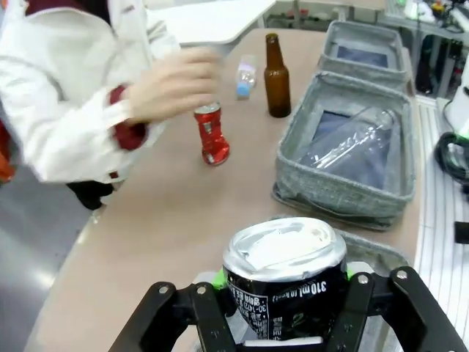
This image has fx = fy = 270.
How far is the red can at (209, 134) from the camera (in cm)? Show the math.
Physical span ~ 4.3 cm
Opposite edges: (200, 137), (221, 132)
Apparent span = sqrt((221 - 200)**2 + (137 - 132)**2) = 22 px
Distance from the camera = focal length * physical span / apparent span = 270 * 4.3 / 22 = 52.8 cm
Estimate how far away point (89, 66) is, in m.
0.494
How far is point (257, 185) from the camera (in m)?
0.495
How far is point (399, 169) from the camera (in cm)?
42.5
